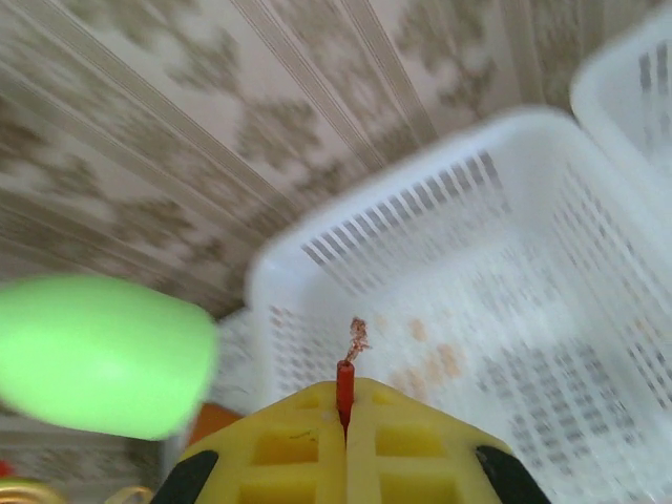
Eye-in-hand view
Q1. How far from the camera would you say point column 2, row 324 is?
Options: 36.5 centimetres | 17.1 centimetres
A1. 17.1 centimetres

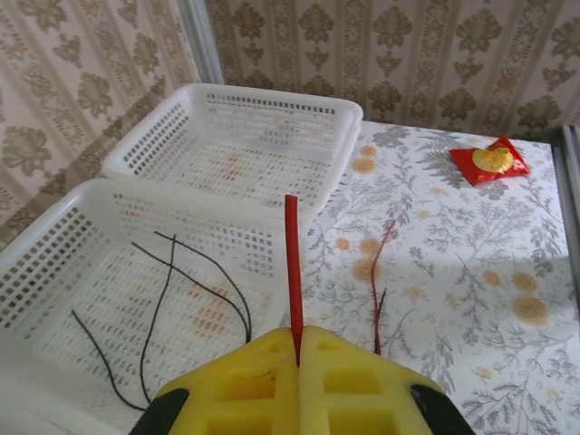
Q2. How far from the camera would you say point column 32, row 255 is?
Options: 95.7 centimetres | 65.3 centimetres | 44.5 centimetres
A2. 44.5 centimetres

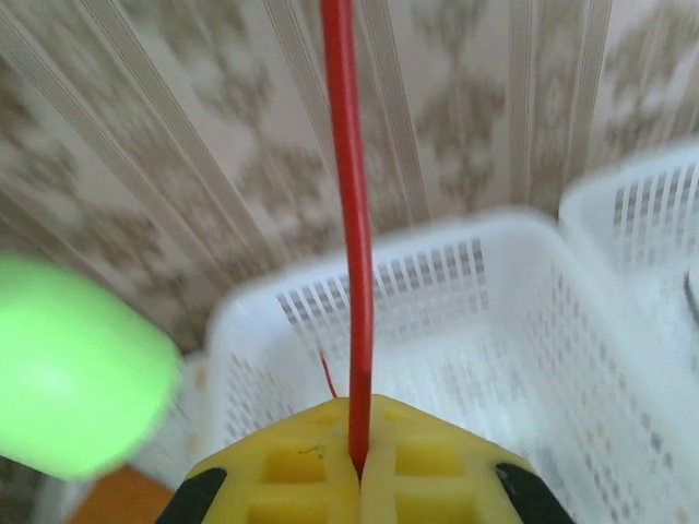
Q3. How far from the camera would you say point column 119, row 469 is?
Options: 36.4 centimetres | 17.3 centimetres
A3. 36.4 centimetres

